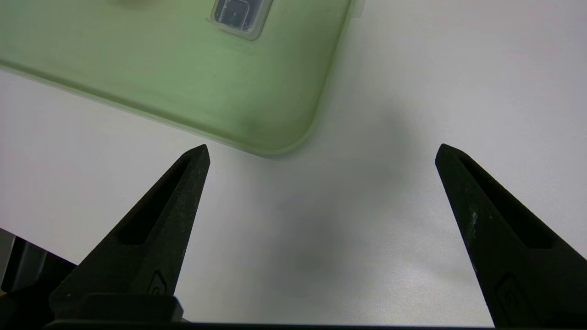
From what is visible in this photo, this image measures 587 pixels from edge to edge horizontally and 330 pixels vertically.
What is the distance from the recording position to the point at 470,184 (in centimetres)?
9.0

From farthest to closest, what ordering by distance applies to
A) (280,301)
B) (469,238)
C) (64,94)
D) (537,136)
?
(64,94) → (280,301) → (537,136) → (469,238)

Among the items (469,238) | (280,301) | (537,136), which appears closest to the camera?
(469,238)

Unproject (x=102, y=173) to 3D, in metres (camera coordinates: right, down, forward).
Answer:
(-0.163, 0.005, 0.249)

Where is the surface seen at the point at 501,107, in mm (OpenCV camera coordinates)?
(129, -38, 185)

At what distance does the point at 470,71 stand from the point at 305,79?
0.350ft

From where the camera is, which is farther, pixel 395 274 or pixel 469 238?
pixel 395 274

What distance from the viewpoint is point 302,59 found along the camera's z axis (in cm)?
21.1

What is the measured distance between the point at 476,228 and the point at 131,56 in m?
0.265

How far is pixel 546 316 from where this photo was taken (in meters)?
0.060

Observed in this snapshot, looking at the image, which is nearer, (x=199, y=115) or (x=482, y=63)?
(x=482, y=63)

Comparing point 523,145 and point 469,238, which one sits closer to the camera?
point 469,238

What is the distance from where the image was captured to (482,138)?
187 mm

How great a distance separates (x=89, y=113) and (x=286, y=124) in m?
0.174

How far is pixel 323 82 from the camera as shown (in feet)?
0.681

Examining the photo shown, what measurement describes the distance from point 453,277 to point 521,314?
138 millimetres

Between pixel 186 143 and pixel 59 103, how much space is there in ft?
0.428

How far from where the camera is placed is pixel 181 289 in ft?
0.762

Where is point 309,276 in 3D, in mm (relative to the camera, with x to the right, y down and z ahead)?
(10, 77, 210)

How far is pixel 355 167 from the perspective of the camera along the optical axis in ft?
0.669

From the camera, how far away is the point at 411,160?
0.644 ft

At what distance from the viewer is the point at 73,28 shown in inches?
9.97
